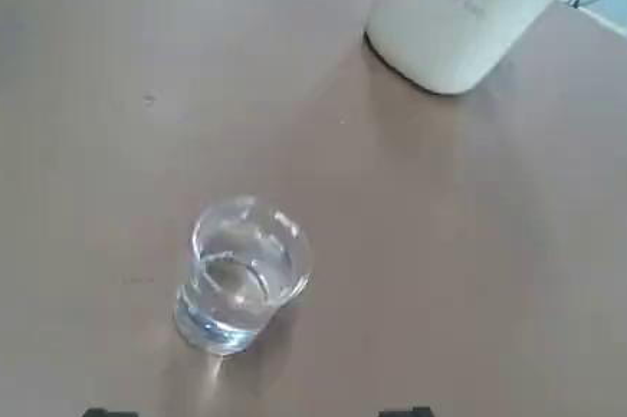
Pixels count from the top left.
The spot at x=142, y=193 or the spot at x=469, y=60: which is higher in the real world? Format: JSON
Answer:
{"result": "spot at x=469, y=60"}
